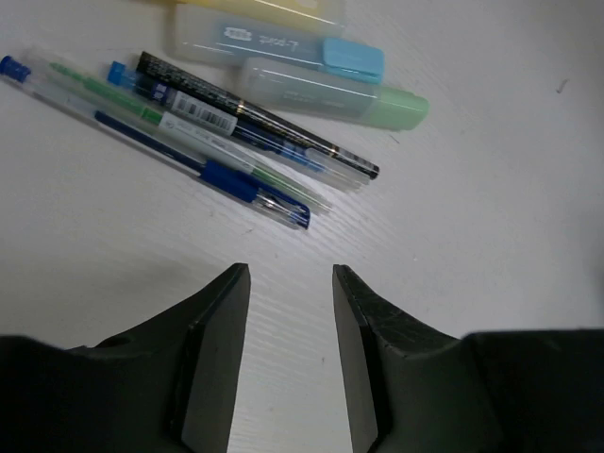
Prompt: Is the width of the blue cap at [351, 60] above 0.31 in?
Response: Yes.

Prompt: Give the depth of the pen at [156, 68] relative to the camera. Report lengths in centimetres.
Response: 16.2 cm.

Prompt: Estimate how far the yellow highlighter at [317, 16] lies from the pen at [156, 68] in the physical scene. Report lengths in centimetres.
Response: 8.8 cm.

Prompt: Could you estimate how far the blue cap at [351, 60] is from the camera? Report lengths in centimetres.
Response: 20.0 cm.

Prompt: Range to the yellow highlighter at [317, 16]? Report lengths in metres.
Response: 0.192 m.

